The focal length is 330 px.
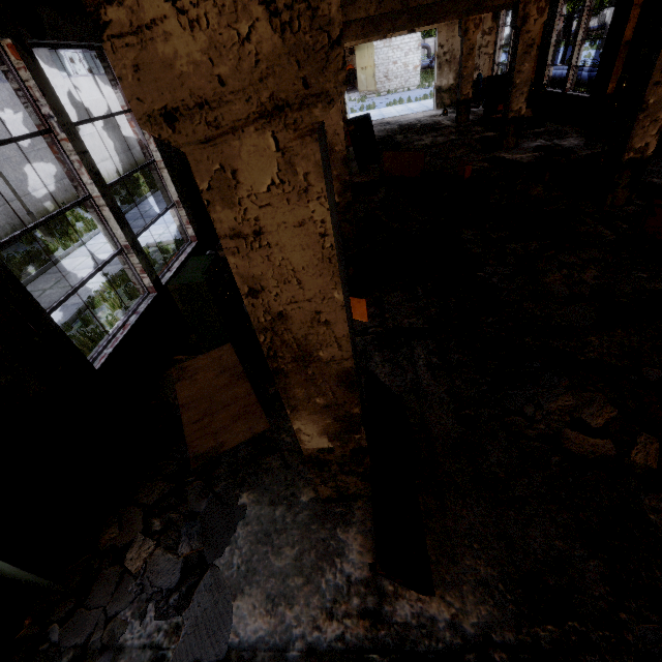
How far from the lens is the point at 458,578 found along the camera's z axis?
278 cm

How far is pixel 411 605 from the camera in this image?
106 inches

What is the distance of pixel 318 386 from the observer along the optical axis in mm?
2254

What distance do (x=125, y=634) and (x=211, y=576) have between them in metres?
0.77

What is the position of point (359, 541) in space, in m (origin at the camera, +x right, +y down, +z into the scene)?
(0.27, 1.97, 3.10)

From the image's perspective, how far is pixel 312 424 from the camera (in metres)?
2.54

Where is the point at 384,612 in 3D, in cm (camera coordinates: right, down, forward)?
(43, 229, 268)

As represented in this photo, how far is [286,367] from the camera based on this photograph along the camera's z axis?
7.04 feet

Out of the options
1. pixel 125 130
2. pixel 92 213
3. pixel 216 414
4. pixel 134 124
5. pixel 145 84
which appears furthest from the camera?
pixel 125 130

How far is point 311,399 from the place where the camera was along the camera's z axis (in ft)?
7.70

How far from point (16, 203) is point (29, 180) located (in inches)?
53.4

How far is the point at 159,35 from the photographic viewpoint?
3.70 feet

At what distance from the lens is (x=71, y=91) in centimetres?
1638

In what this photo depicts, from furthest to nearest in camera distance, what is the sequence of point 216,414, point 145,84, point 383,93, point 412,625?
point 383,93, point 216,414, point 412,625, point 145,84

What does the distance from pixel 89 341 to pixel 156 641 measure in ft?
16.8

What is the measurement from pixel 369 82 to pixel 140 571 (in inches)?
1652

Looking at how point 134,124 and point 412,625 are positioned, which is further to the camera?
point 134,124

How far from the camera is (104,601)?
9.99 feet

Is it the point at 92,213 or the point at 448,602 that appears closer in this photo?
the point at 448,602

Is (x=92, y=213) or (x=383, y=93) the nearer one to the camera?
(x=92, y=213)

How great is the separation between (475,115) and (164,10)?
21.2 m

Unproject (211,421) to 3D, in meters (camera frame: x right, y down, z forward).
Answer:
(-1.24, 0.94, 3.45)

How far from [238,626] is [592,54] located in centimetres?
4858
